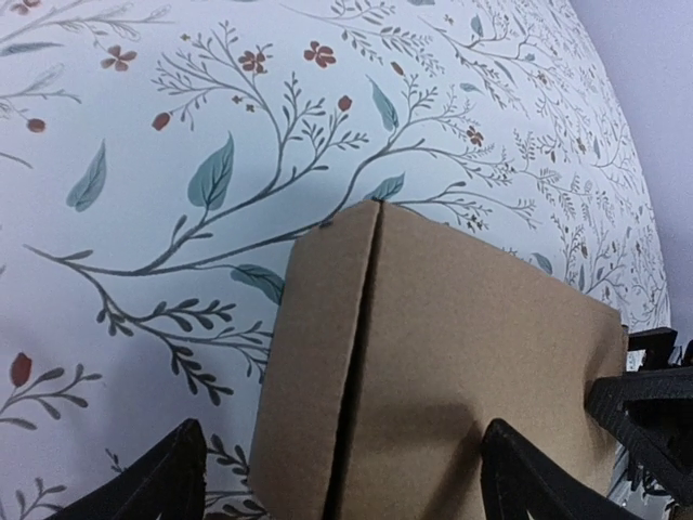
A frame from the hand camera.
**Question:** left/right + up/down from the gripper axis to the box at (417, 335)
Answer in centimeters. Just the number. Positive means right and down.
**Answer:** 1.9, -2.9

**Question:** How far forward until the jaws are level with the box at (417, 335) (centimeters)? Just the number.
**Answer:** 1.3

